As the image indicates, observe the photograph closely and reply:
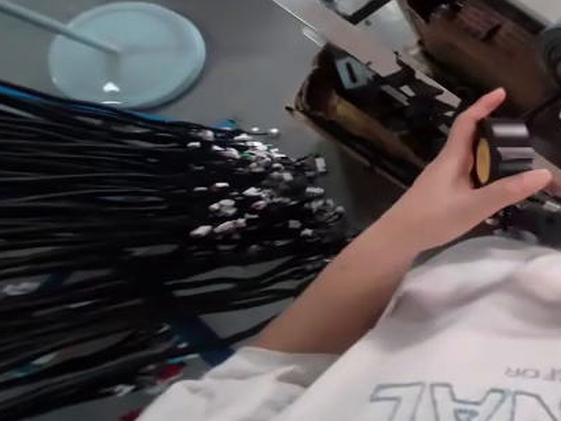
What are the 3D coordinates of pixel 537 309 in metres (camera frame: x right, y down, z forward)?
(0.160, 0.095, 0.268)

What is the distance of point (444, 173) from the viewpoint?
26.9cm

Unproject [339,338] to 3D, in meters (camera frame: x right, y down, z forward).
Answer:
(0.037, 0.111, 0.318)

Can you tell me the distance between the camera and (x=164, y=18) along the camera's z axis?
168.4 cm

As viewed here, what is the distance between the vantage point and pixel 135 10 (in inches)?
65.06

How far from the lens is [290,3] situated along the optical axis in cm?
59.2

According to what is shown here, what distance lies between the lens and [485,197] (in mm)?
238

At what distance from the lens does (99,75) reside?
195.1 cm

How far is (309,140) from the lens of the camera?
148.4cm

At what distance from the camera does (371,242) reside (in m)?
0.291

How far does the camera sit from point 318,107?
1014 millimetres
